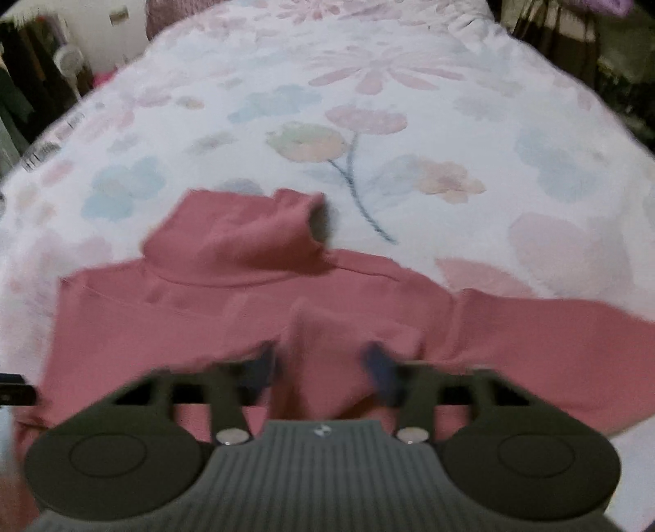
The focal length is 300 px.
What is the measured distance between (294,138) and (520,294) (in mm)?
299

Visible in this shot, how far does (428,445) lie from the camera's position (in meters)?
0.052

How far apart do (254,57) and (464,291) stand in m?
0.749

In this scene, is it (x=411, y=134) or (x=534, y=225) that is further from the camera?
(x=411, y=134)

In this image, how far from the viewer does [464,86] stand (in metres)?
0.426

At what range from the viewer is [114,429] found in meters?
0.050

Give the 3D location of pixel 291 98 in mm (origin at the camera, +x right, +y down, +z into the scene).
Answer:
(-52, -279, 423)

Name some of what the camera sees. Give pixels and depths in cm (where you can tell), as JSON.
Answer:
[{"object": "long sleeve", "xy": [572, 331], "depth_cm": 17.8}, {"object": "pink fabric", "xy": [324, 352]}]

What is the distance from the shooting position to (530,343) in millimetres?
181

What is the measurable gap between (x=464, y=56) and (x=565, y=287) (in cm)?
65.4

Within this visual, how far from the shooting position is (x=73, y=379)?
18.5 centimetres

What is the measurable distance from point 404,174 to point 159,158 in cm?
33.2

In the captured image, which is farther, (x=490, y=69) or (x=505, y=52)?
(x=505, y=52)

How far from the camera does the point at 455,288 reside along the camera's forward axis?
0.723 ft

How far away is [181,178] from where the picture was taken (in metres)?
0.332

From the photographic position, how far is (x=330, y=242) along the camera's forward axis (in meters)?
0.256

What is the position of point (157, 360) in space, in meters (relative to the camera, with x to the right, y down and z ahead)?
(-0.124, 0.063, 0.197)

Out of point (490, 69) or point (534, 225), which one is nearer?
point (534, 225)
